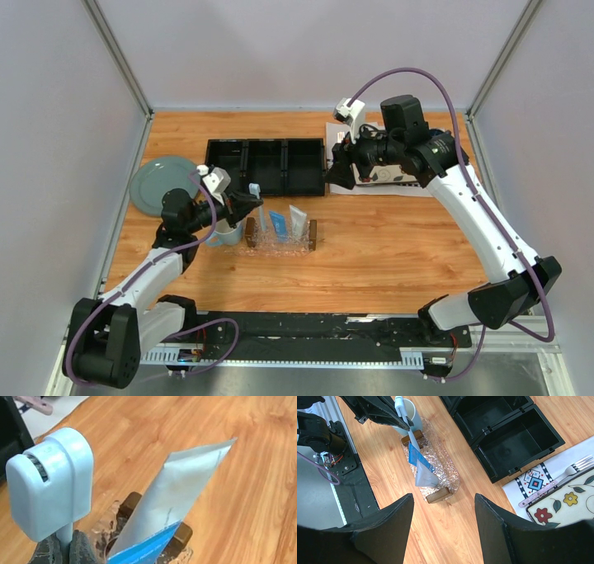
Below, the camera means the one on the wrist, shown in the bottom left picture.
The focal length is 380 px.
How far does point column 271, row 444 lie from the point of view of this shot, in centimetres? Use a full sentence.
The estimated depth of point column 271, row 444 from the camera is 57.4 cm.
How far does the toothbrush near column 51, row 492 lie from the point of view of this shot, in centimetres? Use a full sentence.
The estimated depth of the toothbrush near column 51, row 492 from the camera is 9.4 cm.
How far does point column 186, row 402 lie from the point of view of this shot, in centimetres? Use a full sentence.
The estimated depth of point column 186, row 402 from the camera is 57.5 cm.
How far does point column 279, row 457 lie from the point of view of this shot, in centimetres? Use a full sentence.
The estimated depth of point column 279, row 457 from the camera is 56.2 cm.
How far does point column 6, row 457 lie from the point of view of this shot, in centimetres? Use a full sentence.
The estimated depth of point column 6, row 457 from the camera is 34.0 cm.
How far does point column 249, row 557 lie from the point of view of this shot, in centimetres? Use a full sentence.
The estimated depth of point column 249, row 557 from the camera is 42.5 cm.
